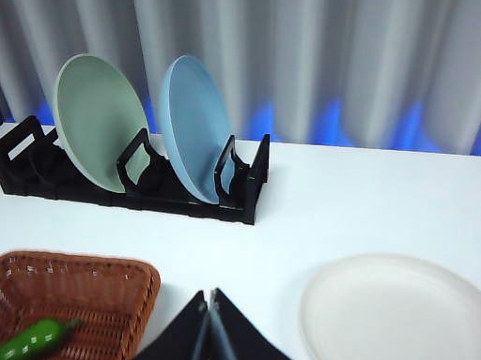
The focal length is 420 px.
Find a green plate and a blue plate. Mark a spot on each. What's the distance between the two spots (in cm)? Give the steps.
Green plate: at (99, 111), depth ~ 63.5 cm
Blue plate: at (194, 120), depth ~ 60.6 cm
Offset in the image plane ~ 14.6 cm
Depth offset = 63.5 - 60.6 = 2.9 cm
Distance = sqrt(offset in the image plane**2 + depth offset**2) = sqrt(14.6**2 + 2.9**2) = 14.9 cm
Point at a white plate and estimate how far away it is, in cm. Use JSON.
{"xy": [388, 319], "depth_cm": 45.0}
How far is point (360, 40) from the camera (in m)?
0.65
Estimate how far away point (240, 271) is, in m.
0.53
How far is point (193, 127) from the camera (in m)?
0.60
